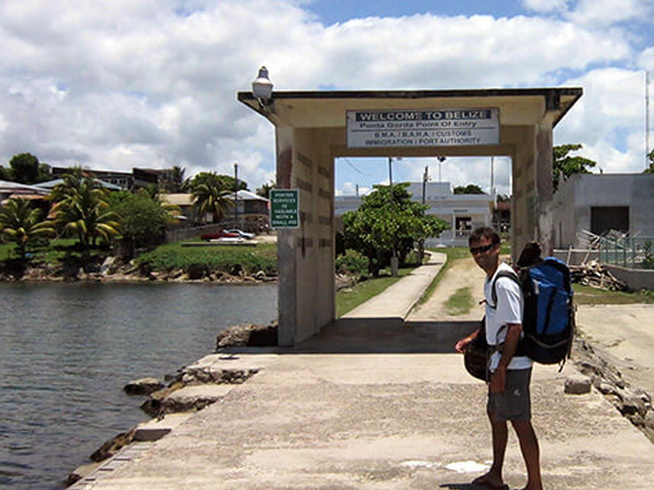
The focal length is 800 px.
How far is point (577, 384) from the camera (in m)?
8.312
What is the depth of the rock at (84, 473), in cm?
892.2
